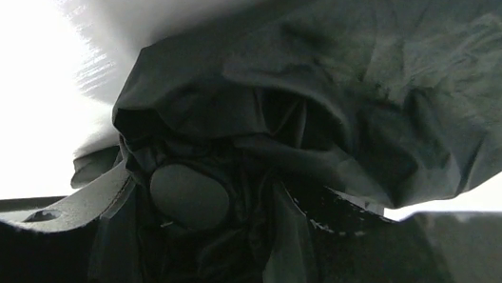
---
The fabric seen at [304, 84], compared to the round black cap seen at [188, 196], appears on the right side in the image.
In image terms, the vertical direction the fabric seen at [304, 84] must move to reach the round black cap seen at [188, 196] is down.
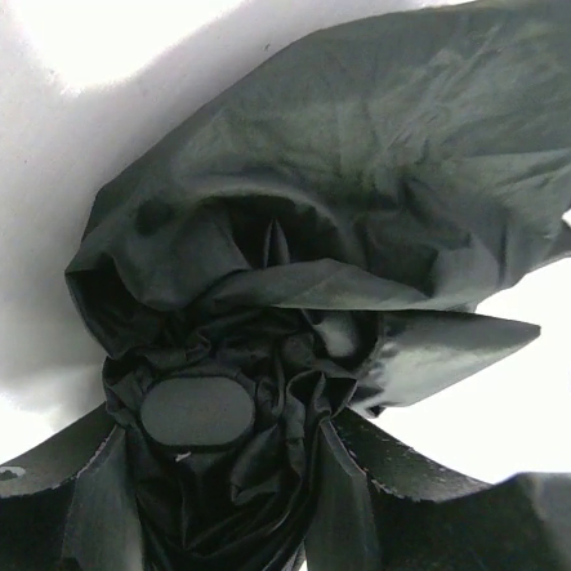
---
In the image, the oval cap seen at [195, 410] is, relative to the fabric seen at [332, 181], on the left.
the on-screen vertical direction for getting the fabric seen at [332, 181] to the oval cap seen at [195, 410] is down
